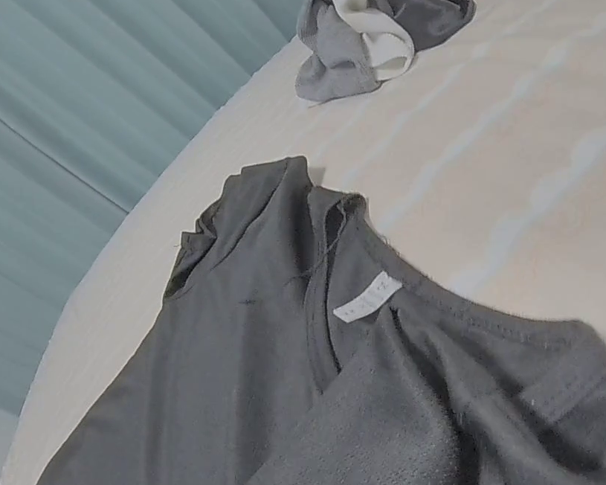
**From where this photo was taken, how far away is the spot at (x=280, y=453)? Roughly is fine. Answer in a sentence.**
The camera sees the spot at (x=280, y=453) at a depth of 0.13 m.

**Is the spot at (x=309, y=323) farther from the camera than the spot at (x=438, y=284), or is it the other way around? Answer in a sentence.**
Of the spot at (x=309, y=323) and the spot at (x=438, y=284), the more remote from the camera is the spot at (x=309, y=323).

**Which of the spot at (x=451, y=45) and the spot at (x=177, y=265) is at the front, depth-wise? Answer in a sentence.**
In this photo, of the spot at (x=451, y=45) and the spot at (x=177, y=265), the one closer to the camera is the spot at (x=451, y=45).

**Can you see whether the spot at (x=305, y=26) or the spot at (x=141, y=364) is farther from the camera? Answer in a sentence.**
Measured from the camera, the farther of the spot at (x=305, y=26) and the spot at (x=141, y=364) is the spot at (x=305, y=26).

